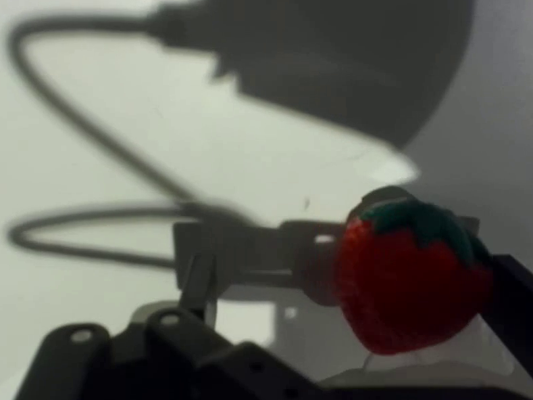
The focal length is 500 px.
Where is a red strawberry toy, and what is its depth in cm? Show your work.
Location: (413, 286)
Edge pixels: (336, 293), (487, 251)
Apparent size = sqrt((487 - 336)^2 + (293 - 251)^2) = 157 px
Actual size: about 4.6 cm
Distance = focal length * actual size / apparent size = 500 * 4.6 / 157 = 14.6 cm
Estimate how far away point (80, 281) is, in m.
0.196
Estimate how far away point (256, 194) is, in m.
0.175
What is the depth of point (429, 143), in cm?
16.2
